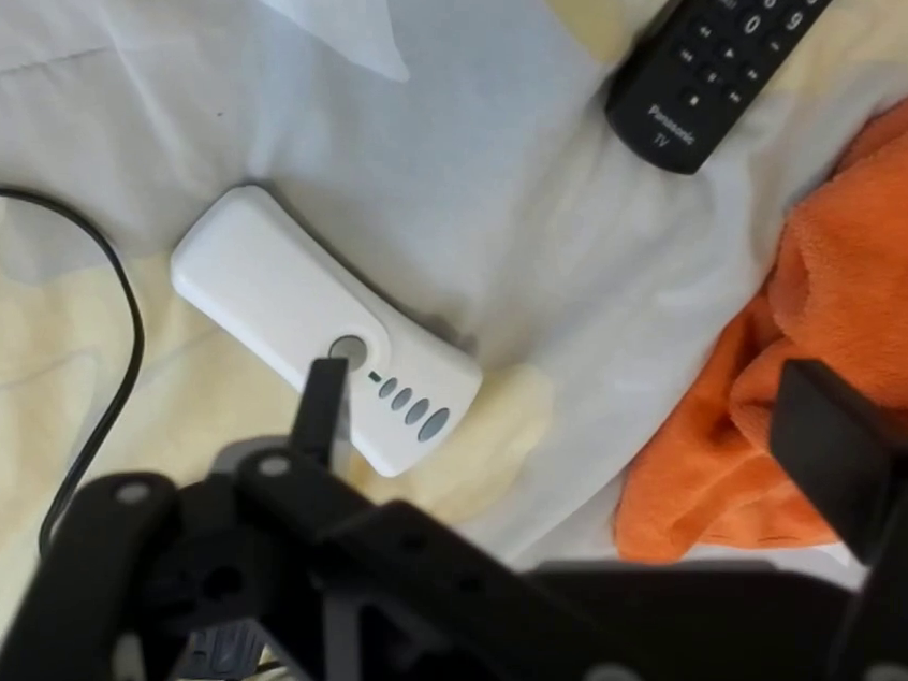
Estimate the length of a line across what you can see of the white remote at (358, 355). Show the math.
Actual size ≈ 13.0 cm
Opposite edges: (202, 215), (447, 435)
Apparent size = √((447 − 202)² + (435 − 215)²) = 329 px
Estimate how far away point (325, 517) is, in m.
0.099
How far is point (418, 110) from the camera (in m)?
0.284
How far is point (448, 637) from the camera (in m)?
0.078
